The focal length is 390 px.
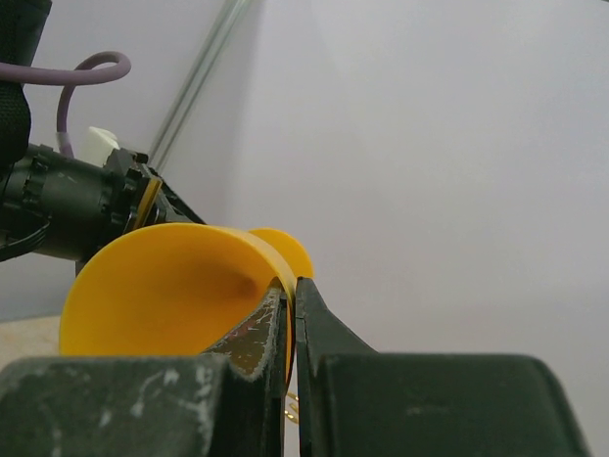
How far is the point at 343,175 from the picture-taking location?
2.321 feet

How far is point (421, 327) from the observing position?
0.637m

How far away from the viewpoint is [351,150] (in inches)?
27.81

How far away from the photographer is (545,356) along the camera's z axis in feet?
1.875

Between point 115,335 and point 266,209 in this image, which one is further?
point 266,209

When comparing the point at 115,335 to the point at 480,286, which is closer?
the point at 115,335

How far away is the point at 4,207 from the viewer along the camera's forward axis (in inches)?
7.13

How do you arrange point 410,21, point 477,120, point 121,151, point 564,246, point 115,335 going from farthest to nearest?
1. point 410,21
2. point 477,120
3. point 564,246
4. point 121,151
5. point 115,335

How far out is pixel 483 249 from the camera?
24.17 inches

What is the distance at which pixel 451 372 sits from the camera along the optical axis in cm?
3.3

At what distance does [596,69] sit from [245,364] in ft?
2.393

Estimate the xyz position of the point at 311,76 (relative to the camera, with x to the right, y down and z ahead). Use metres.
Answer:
(0.014, -0.296, 0.749)

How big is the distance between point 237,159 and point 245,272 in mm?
657

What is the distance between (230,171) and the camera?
79.2 cm

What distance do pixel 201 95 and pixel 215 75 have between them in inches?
2.07

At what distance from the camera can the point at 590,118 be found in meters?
0.575

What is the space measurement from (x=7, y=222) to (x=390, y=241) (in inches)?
22.27

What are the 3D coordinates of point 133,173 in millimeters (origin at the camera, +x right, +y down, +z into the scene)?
(-90, -29, 200)

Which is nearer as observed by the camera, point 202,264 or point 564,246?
point 202,264

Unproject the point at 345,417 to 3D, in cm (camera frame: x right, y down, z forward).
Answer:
(0.3, 1.5, 3.1)

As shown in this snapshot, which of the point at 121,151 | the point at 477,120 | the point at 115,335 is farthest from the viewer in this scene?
the point at 477,120

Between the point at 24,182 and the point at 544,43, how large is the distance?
2.363ft

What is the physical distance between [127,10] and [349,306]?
636 mm
